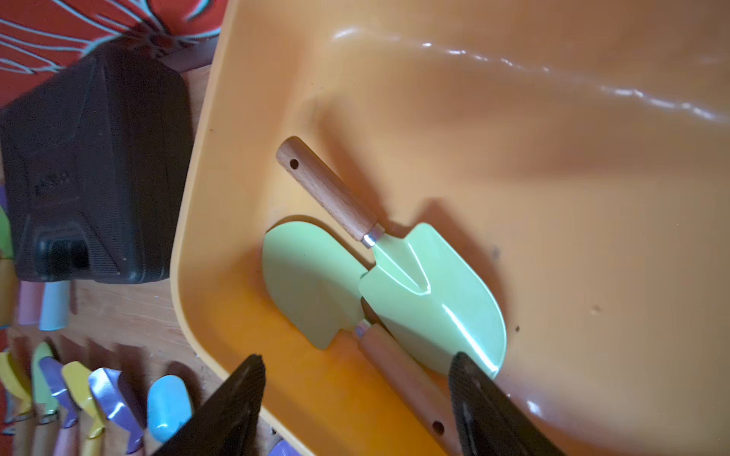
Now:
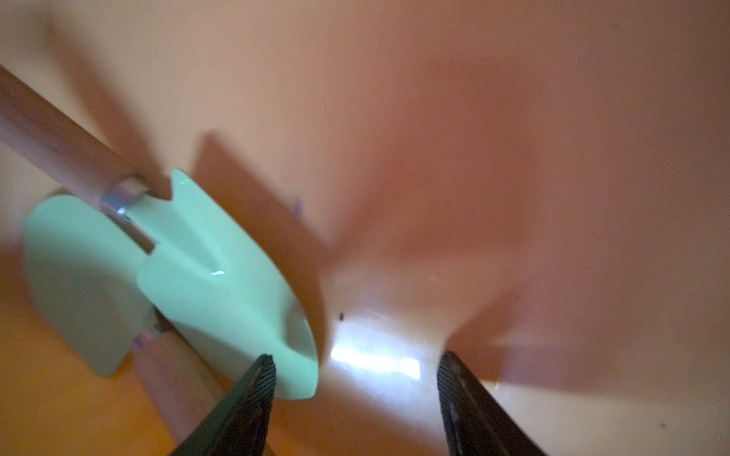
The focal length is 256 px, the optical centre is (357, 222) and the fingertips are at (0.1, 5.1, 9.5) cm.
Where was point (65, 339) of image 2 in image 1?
[289, 318]
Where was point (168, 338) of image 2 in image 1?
[377, 328]
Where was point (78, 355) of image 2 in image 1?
[300, 331]
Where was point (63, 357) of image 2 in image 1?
[290, 331]
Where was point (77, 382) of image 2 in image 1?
[300, 350]
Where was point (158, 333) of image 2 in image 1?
[373, 324]
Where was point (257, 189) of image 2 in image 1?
[465, 239]
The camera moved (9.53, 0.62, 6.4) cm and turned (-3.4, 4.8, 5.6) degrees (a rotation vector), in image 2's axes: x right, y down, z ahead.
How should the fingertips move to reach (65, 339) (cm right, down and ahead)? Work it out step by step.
In image 1: (289, 318)
Lens distortion: small
With the camera's turn undone = (289, 318) rotated by (3.4, -4.8, -5.6) degrees = (276, 310)
Parallax in x = 276 - 65 = 211 px
Pixels from centre = 276 - 357 = -81 px
Depth = (focal length * move right - pixels from centre * move ahead) / parallax = (256 * 9.53 - (-81) * 6.4) / 211 = (2439.68 - (-518.4)) / 211 = 2958.08 / 211 = 14.0 cm
Right of the camera: about -16.0 cm
Down from the camera: about 6.0 cm
From the fingertips = (right, down, depth) - fingertips = (-16.0, 6.0, 14.0) - (0.1, 5.1, 9.5) = (-16.1, 0.9, 4.5) cm
Between the fingers? no
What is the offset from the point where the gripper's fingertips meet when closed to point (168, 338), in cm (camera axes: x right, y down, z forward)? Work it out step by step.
In image 1: (377, 328)
Lens distortion: small
With the camera's turn undone = (377, 328) rotated by (3.4, -4.8, -5.6) degrees = (365, 309)
Parallax in x = 365 - 168 = 197 px
Pixels from centre = 365 - 357 = 8 px
Depth = (focal length * move right - pixels from centre * move ahead) / parallax = (256 * 9.53 - 8 * 6.4) / 197 = (2439.68 - 51.2) / 197 = 2388.48 / 197 = 12.1 cm
Right of the camera: about -8.9 cm
Down from the camera: about 5.1 cm
From the fingertips = (right, down, depth) - fingertips = (-8.9, 5.1, 12.1) - (0.1, 5.1, 9.5) = (-9.0, 0.0, 2.6) cm
Between the fingers? no
